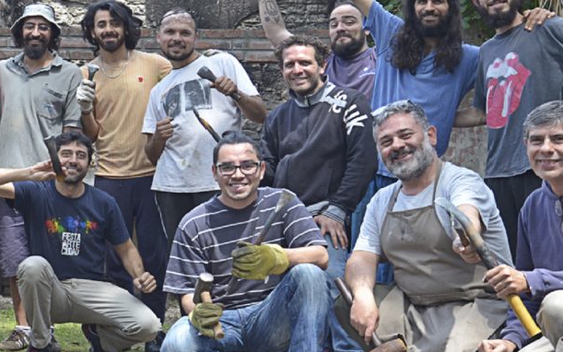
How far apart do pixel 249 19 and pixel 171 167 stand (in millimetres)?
2769

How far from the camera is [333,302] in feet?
18.0

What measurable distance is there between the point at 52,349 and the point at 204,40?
2.61 meters

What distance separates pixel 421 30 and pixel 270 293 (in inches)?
56.9

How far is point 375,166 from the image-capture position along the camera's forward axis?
6.15 meters

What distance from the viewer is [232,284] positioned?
5357mm

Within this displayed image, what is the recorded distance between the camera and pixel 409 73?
603cm

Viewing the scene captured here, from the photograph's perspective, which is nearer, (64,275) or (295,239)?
(295,239)

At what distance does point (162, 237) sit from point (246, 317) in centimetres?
175

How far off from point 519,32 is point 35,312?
8.35 ft

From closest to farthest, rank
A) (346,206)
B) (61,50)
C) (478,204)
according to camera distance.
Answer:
(478,204)
(346,206)
(61,50)

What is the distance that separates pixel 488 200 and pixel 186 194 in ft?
6.49

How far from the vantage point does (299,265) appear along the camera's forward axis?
513 cm

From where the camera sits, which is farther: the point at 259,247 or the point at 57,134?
the point at 57,134

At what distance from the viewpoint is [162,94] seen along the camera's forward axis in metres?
6.79

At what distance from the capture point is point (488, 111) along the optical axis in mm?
5797

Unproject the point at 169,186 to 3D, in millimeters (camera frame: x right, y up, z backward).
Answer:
(-551, -52, -6645)

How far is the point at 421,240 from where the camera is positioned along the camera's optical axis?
5.10 metres

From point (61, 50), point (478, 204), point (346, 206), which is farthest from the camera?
point (61, 50)

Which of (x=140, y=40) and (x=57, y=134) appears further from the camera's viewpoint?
(x=140, y=40)

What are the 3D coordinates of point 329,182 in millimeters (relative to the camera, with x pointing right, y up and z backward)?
(216, -31, -6162)

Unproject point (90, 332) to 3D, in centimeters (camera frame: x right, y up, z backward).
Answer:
(-93, -77, -663)

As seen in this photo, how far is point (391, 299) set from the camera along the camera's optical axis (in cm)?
520
